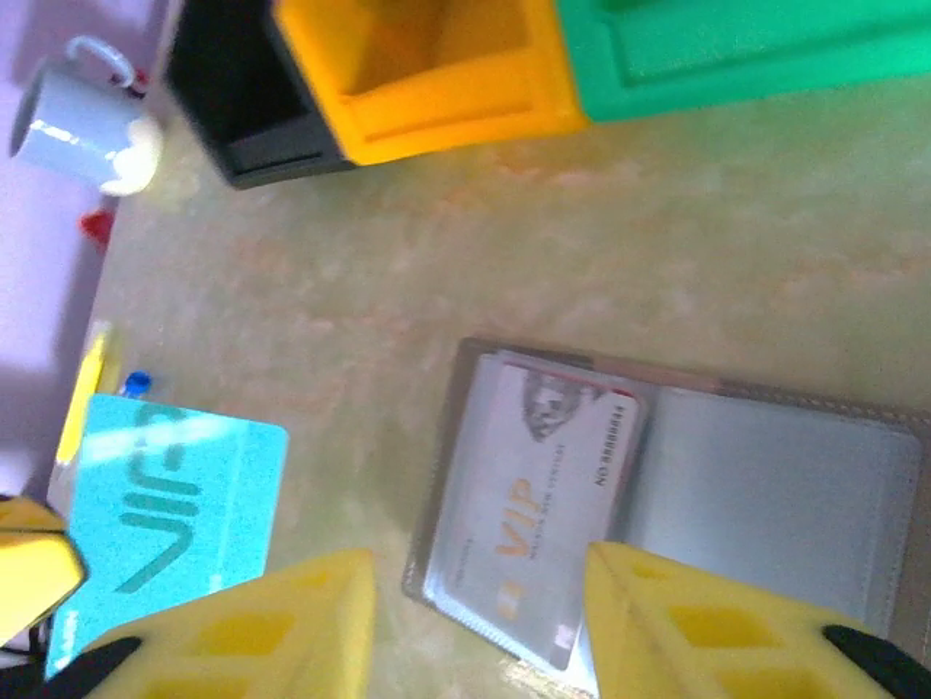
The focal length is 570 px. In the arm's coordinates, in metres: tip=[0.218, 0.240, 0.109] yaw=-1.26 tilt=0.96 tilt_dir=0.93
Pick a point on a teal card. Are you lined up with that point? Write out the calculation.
Teal card: pixel (182, 503)
Spot straight below the gripper: (683, 548)
Gap right in the image ≈ -0.105 m
Gap up in the image ≈ 0.015 m
Image right, in the arm's axes = (cos(yaw), sin(yaw)) = (cos(-1.26), sin(-1.26)) = (0.306, -0.952)
Image up, in the arm's axes = (-sin(yaw), cos(yaw)) = (0.952, 0.306)
Move = gap right × image right + gap up × image up = -0.105 × (0.306, -0.952) + 0.015 × (0.952, 0.306) = (-0.018, 0.105) m
Target = tip + move = (0.218, 0.240) + (-0.018, 0.105) = (0.200, 0.345) m
Distance to move = √((-0.018)² + 0.105²) = 0.107 m
Lined up (within 0.02 m)? 0.107 ≥ 0.02, so no
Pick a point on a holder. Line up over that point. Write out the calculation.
Holder: pixel (786, 481)
Spot straight below the gripper: (683, 548)
Gap right in the image ≈ 0.028 m
Gap up in the image ≈ 0.016 m
Image right, in the arm's axes = (cos(yaw), sin(yaw)) = (cos(-1.26), sin(-1.26)) = (0.306, -0.952)
Image up, in the arm's axes = (-sin(yaw), cos(yaw)) = (0.952, 0.306)
Move = gap right × image right + gap up × image up = 0.028 × (0.306, -0.952) + 0.016 × (0.952, 0.306) = (0.024, -0.022) m
Target = tip + move = (0.218, 0.240) + (0.024, -0.022) = (0.242, 0.218) m
Distance to move = √(0.024² + (-0.022)²) = 0.033 m
Already lined up (within 0.02 m)? 0.033 ≥ 0.02, so no
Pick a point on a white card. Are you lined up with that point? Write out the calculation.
White card: pixel (538, 495)
Spot straight below the gripper: (683, 548)
Gap right in the image ≈ -0.044 m
Gap up in the image ≈ 0.016 m
Image right, in the arm's axes = (cos(yaw), sin(yaw)) = (cos(-1.26), sin(-1.26)) = (0.306, -0.952)
Image up, in the arm's axes = (-sin(yaw), cos(yaw)) = (0.952, 0.306)
Move = gap right × image right + gap up × image up = -0.044 × (0.306, -0.952) + 0.016 × (0.952, 0.306) = (0.002, 0.047) m
Target = tip + move = (0.218, 0.240) + (0.002, 0.047) = (0.220, 0.287) m
Distance to move = √(0.002² + 0.047²) = 0.047 m
Lined up (within 0.02 m)? 0.047 ≥ 0.02, so no
